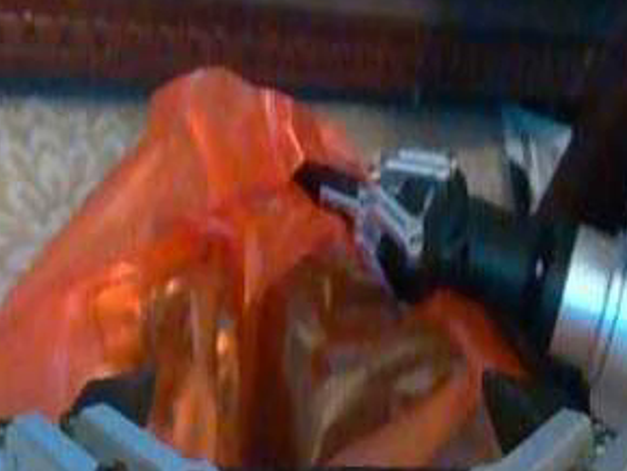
Where along the depth axis is the point at (x=357, y=72), counting from the camera (cm)?
The camera is 103.9 centimeters from the point at (x=357, y=72).
Pick the farther one: the point at (x=104, y=44) or the point at (x=290, y=158).
I think the point at (x=104, y=44).
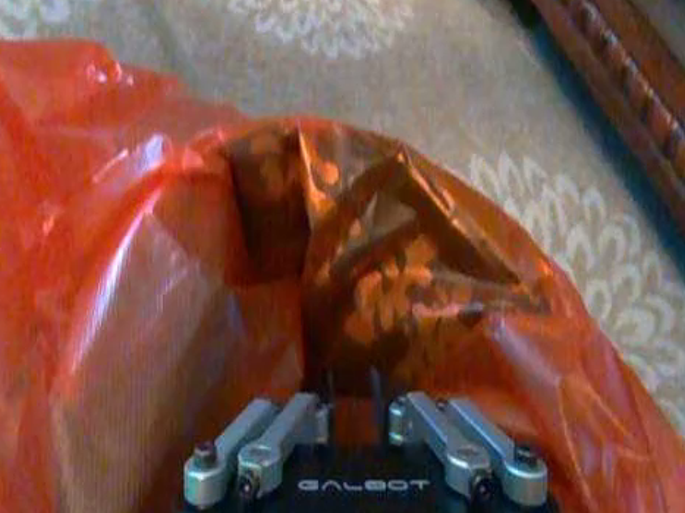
Where along the depth axis is the point at (x=583, y=255), counting from the camera (cm)?
The camera is 61.8 centimeters from the point at (x=583, y=255).
Pick the farther one: the point at (x=591, y=19) or the point at (x=399, y=24).
I think the point at (x=399, y=24).
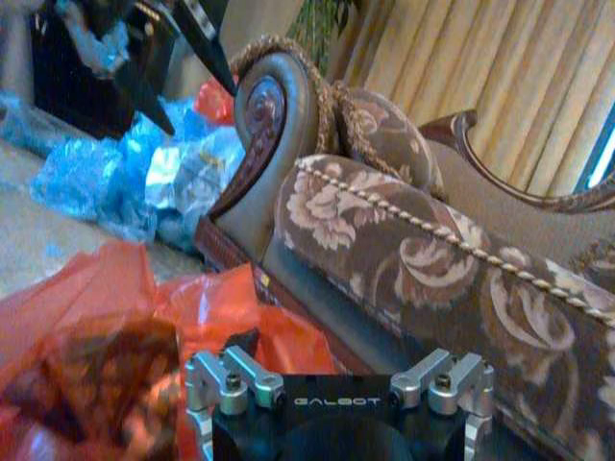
Where along the depth axis is the point at (x=514, y=68), counting from the camera (cm)?
The camera is 189.4 centimeters from the point at (x=514, y=68).
Pick the farther one: the point at (x=511, y=151) or the point at (x=559, y=271).
I think the point at (x=511, y=151).
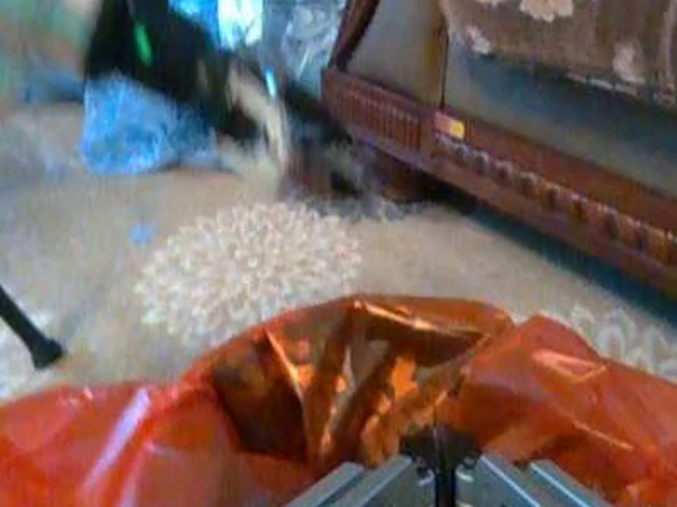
Where along the depth axis is the point at (x=394, y=280), counting from the camera (cm)?
The camera is 81.8 centimeters from the point at (x=394, y=280).
Pick the farther one: the point at (x=94, y=360) or the point at (x=413, y=172).
I think the point at (x=413, y=172).
